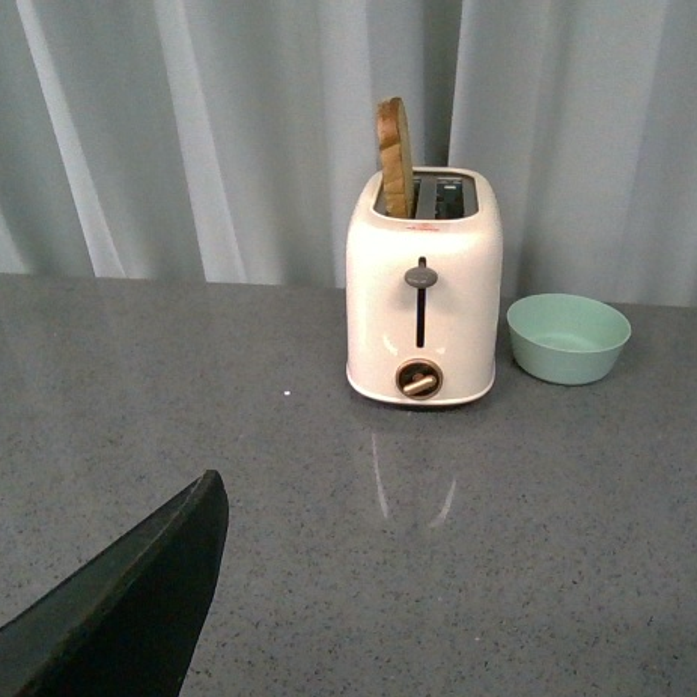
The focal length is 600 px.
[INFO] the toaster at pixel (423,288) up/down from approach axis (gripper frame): 0.11 m down
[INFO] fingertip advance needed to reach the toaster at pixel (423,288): 0.35 m
